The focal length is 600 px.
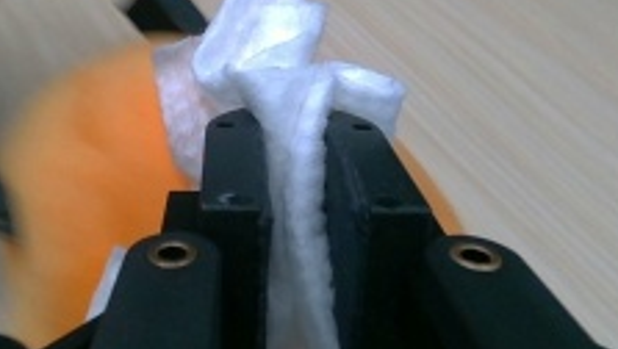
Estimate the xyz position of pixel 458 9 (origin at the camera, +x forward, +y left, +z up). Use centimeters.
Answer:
(37.6, -9.1, 10.2)

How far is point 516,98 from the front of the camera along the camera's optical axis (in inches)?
13.01

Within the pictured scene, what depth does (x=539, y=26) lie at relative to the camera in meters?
0.379

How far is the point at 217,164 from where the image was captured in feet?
0.270

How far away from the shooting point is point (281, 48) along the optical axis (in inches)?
4.83

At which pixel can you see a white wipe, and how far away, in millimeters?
(292, 126), 99 millimeters

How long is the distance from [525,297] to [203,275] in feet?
0.107

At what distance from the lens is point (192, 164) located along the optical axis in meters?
0.114

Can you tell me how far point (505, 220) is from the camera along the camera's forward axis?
27.5cm

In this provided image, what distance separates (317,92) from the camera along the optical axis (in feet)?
0.350

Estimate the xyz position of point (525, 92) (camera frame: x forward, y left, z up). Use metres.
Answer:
(0.334, -0.113, 0.044)

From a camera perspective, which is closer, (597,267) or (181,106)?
(181,106)

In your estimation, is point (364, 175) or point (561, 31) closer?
point (364, 175)

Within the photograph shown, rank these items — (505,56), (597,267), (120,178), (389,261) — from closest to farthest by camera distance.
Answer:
(389,261) → (120,178) → (597,267) → (505,56)

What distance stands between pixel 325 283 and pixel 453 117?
23.5 cm

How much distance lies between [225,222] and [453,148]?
23.7 cm

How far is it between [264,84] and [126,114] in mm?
33

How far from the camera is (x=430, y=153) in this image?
0.291 m
